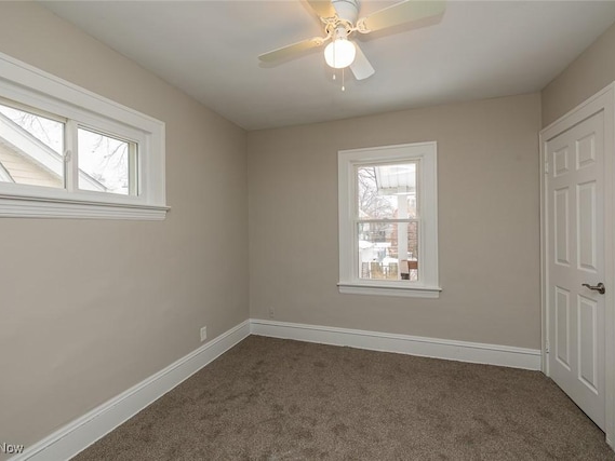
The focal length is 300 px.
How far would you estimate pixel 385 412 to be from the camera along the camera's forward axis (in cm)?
214

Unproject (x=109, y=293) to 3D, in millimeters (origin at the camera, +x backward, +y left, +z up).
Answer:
(-2035, 1339, -425)

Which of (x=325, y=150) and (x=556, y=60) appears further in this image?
(x=325, y=150)

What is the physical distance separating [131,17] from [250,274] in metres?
2.71

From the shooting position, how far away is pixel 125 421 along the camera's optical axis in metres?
2.08

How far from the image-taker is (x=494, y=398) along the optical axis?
2283mm

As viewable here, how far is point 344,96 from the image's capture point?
278 centimetres

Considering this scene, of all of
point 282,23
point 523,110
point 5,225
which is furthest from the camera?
point 523,110

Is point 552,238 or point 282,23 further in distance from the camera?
point 552,238

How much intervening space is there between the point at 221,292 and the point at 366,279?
1.60 meters

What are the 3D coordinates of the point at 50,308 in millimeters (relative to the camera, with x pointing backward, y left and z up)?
(-1691, 1446, -438)

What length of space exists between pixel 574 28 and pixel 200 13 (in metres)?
2.25

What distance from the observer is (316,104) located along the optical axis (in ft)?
9.67

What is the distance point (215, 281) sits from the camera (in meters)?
3.12

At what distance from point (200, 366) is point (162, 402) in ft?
1.78

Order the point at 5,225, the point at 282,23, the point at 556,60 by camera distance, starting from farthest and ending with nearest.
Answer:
the point at 556,60 > the point at 282,23 > the point at 5,225

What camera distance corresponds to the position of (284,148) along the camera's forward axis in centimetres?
358

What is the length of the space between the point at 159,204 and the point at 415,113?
2.58 meters

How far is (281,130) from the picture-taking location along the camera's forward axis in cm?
359

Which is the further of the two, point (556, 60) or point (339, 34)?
point (556, 60)

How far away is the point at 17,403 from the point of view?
1.55 m

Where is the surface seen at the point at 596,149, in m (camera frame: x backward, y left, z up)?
(-1.94, -1.89, 0.53)

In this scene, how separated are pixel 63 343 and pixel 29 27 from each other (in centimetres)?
175
